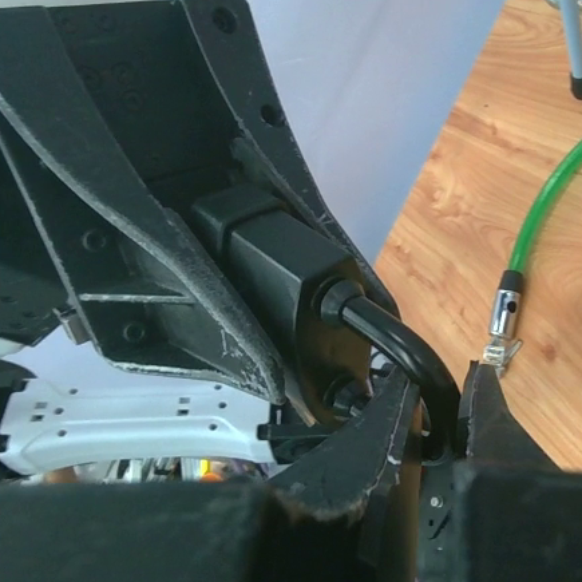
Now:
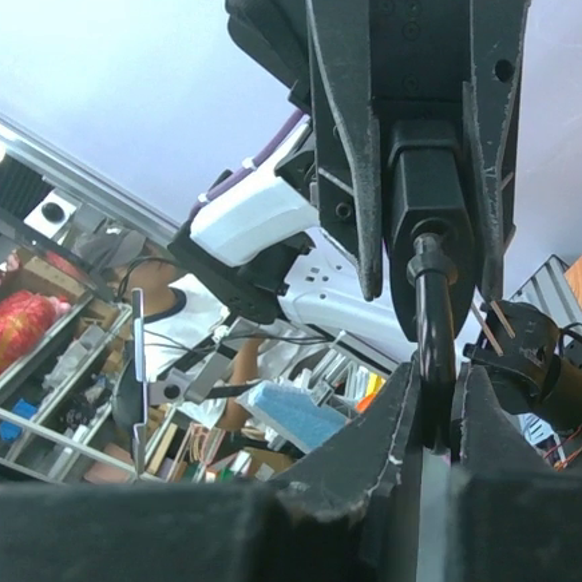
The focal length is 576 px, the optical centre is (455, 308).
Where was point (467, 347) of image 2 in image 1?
[258, 431]
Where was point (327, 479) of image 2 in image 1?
on the gripper
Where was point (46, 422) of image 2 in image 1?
out of view
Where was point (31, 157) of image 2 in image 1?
out of view
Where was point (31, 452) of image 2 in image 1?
out of view
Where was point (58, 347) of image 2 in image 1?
out of view
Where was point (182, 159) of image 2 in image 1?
out of view
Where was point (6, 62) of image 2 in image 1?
out of view
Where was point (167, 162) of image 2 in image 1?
out of view
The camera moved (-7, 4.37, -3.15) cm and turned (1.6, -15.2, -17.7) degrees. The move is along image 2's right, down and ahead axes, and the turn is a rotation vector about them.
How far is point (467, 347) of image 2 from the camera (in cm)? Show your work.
In image 1: (258, 431)
Lens distortion: small
Corrected for the turn = (258, 431) rotated by (-1.6, 15.2, 17.7) degrees = (387, 400)
Disparity in x = 387 − 467 = -80 px
Pixels from centre = 387 − 455 = -68 px
Depth = (focal length × move right − pixels from centre × move ahead) ÷ disparity = (576 × (-7) − (-68) × (-3.15)) ÷ (-80) = (-4032 − 214.2) ÷ (-80) = -4246.2 ÷ (-80) = 53.1 cm
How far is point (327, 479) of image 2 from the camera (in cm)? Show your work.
In image 1: it moves with the camera, so can't triangulate
Estimated depth ≈ 7.5 cm
